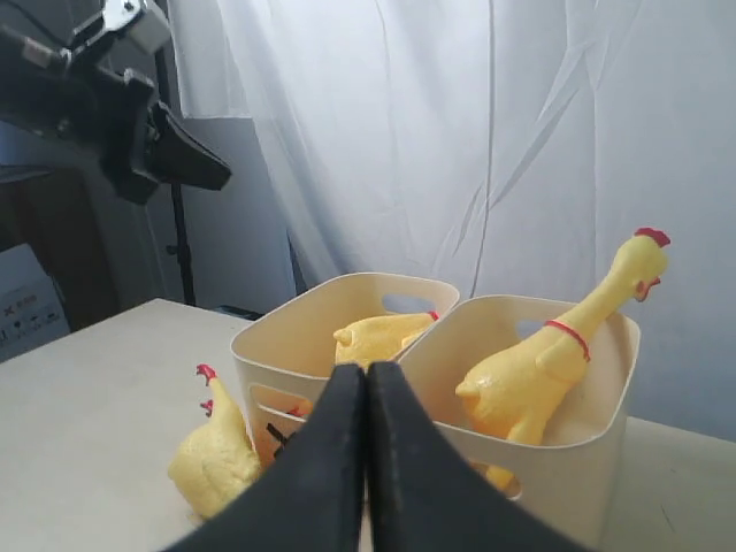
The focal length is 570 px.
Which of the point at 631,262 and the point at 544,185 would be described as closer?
the point at 631,262

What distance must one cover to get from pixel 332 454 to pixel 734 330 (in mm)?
732

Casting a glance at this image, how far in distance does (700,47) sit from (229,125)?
97.3cm

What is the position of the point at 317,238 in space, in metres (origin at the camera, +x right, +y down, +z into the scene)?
(-0.101, -0.028, 1.195)

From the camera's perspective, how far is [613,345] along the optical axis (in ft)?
1.896

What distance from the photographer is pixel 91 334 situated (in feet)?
3.348

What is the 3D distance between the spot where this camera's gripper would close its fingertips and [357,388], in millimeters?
20

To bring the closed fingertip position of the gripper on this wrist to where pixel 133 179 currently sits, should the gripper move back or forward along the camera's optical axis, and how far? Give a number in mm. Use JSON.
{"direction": "forward", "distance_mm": 278}

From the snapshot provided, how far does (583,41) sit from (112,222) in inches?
70.85

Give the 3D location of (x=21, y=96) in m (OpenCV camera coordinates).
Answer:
(-0.209, -0.095, 0.348)

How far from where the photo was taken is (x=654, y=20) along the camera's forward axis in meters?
0.625

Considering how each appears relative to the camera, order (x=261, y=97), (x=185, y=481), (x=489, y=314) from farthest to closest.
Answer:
(x=261, y=97)
(x=489, y=314)
(x=185, y=481)

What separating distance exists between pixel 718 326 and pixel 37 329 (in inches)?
71.88

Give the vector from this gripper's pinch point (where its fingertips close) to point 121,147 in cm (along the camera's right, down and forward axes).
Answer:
(-16.6, -10.3, 26.8)

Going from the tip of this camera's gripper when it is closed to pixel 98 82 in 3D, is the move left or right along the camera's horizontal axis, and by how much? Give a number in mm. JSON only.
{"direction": "left", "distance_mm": 174}

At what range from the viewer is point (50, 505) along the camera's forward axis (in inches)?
23.38

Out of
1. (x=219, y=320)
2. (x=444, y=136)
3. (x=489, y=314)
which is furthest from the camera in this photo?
(x=219, y=320)

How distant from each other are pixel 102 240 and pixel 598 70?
189.2cm

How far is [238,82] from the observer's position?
1178 millimetres

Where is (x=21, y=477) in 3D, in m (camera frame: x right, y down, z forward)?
(-0.387, 0.254, 0.641)

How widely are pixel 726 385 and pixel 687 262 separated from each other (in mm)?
159

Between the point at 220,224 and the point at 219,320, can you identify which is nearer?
the point at 219,320

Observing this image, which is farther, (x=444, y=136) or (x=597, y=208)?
(x=444, y=136)

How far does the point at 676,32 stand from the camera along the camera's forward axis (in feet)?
2.017

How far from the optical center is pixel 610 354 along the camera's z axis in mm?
581

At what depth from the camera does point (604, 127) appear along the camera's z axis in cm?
69.0

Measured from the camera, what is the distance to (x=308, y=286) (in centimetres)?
132.5
